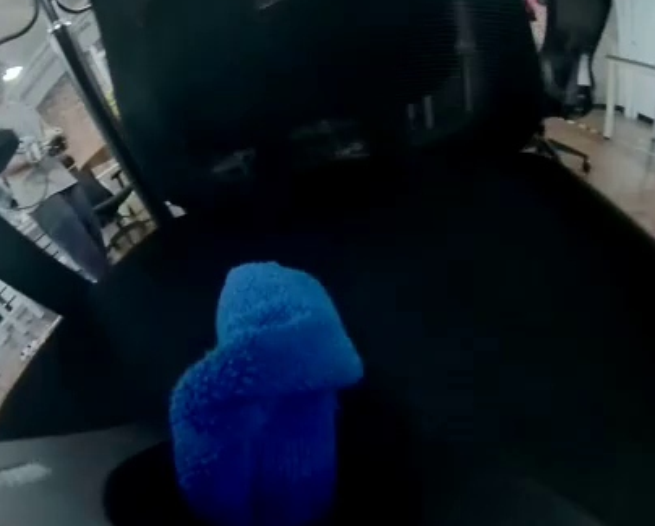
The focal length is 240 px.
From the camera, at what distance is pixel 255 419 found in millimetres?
53

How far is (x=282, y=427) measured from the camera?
0.056m

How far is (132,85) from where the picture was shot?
18.7 centimetres

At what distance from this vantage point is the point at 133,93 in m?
0.193

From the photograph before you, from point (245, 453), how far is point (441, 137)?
0.301 meters

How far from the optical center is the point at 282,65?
191 mm

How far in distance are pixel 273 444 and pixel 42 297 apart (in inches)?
12.10

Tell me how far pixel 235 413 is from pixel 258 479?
0.021m

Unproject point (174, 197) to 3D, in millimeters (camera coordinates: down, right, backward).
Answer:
(-100, -215, -303)

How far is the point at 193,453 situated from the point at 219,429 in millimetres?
11

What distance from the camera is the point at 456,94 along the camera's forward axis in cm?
20.9

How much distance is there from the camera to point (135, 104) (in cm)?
20.1

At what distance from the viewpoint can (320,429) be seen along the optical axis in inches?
2.40

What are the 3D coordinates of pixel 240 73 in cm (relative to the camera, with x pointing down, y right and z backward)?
(-18.2, -7.2, -19.3)

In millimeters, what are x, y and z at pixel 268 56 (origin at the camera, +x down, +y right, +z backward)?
(-189, -43, -185)

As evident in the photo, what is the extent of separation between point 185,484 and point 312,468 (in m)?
0.036

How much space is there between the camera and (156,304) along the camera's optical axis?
18.3cm
